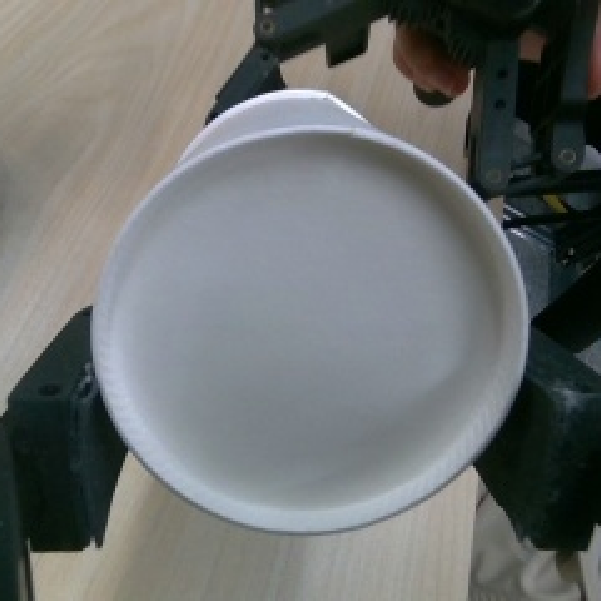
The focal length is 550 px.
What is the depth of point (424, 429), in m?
0.07
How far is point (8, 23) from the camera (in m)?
0.27
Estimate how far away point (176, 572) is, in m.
0.19
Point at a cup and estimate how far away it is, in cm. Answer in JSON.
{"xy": [309, 326], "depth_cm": 7.3}
